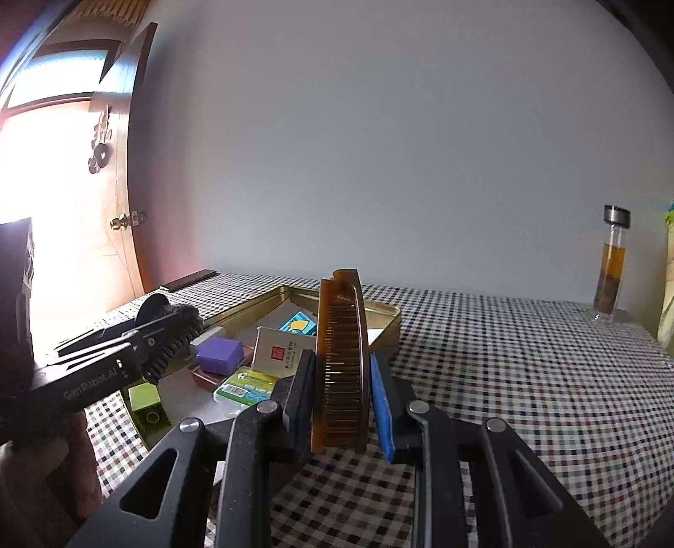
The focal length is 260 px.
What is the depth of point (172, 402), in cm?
20.1
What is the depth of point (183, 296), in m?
0.50
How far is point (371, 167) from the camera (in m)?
0.46
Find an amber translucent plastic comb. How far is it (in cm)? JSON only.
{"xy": [340, 421], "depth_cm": 10.1}
